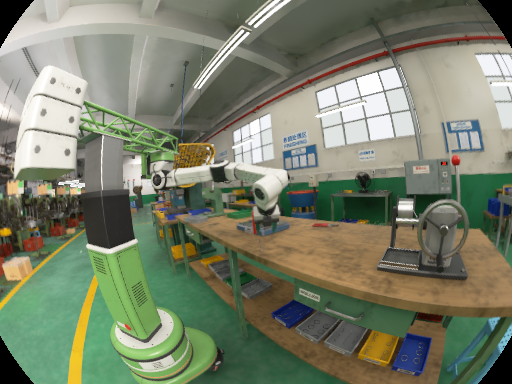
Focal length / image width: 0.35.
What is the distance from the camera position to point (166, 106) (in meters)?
6.484

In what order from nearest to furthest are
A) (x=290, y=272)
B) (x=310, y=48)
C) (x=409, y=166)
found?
(x=290, y=272) < (x=409, y=166) < (x=310, y=48)

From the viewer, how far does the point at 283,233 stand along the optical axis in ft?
3.283

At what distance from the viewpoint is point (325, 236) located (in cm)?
85.5

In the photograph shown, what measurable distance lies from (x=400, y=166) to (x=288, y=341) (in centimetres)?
351.4

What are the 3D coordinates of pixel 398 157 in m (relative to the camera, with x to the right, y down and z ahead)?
(2.830, -0.685, 2.671)

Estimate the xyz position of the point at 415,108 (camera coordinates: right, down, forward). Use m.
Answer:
(3.145, -1.647, 2.193)

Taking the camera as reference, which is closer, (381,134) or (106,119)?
(381,134)

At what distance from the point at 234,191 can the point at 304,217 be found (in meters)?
3.234

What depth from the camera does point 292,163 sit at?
193.36 inches

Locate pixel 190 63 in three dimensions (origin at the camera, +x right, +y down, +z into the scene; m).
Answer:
(-1.946, -3.818, 4.039)

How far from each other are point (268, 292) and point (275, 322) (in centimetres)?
38.7

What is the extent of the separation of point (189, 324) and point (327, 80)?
5.281 metres

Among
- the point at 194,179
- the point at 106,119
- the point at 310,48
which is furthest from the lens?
the point at 106,119

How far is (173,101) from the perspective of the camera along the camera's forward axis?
6.192 metres

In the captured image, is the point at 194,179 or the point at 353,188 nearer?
the point at 194,179

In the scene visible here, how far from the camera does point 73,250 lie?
2.300 meters

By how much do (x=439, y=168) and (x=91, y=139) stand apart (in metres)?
3.703

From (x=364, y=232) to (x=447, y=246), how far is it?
0.559 meters

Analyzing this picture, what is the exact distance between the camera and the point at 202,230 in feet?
3.939

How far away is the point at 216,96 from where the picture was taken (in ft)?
21.136

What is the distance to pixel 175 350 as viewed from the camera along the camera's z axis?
1.551ft

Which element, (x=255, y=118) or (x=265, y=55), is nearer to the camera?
(x=265, y=55)
